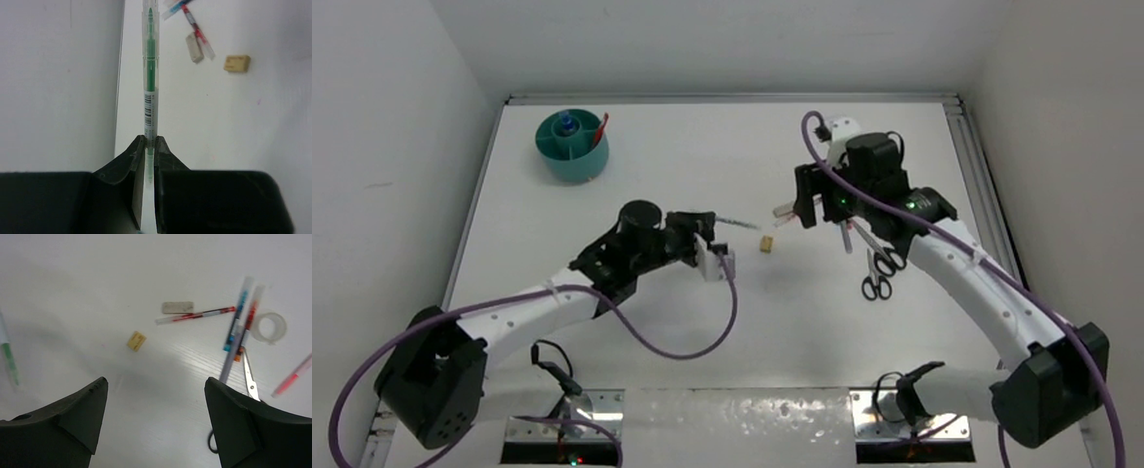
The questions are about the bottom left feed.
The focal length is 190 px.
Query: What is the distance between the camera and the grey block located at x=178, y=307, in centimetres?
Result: 34.3 cm
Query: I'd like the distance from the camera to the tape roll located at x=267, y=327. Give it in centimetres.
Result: 33.6 cm
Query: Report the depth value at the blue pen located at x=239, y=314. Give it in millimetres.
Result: 341 mm
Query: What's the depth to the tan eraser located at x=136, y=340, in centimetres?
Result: 34.5 cm
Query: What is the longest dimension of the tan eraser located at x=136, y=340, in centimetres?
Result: 3.4 cm
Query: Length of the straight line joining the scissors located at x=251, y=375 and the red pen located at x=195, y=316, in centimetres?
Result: 14.4 cm
